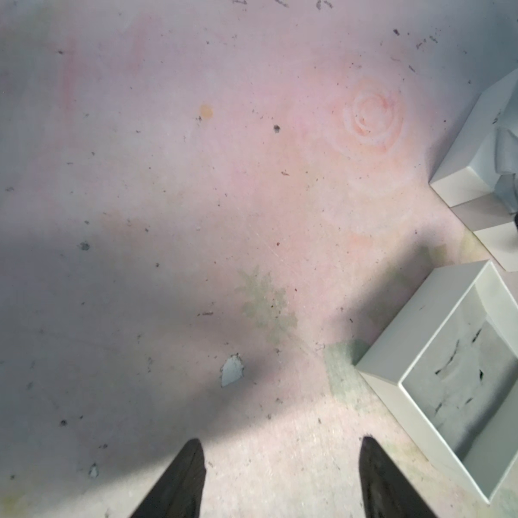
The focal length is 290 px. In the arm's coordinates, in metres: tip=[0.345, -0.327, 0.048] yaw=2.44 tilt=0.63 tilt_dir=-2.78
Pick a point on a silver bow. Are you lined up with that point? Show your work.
Silver bow: pixel (503, 147)
Where the gripper would land if lowered straight down: (256, 409)
Gap right in the image ≈ 0.106 m
Gap up in the image ≈ 0.110 m
Image right, in the arm's axes = (cos(yaw), sin(yaw)) = (cos(2.44), sin(2.44)) = (-0.764, 0.645)
Image up, in the arm's axes = (-sin(yaw), cos(yaw)) = (-0.645, -0.764)
Move = gap right * image right + gap up * image up = 0.106 * (-0.764, 0.645) + 0.110 * (-0.645, -0.764) = (-0.152, -0.016) m
New position = tip + move = (0.345, -0.327) + (-0.152, -0.016) = (0.193, -0.343) m
Length of the move = sqrt((-0.152)^2 + (-0.016)^2) = 0.153 m
Lined up (within 0.02 m)? 0.153 >= 0.02, so no
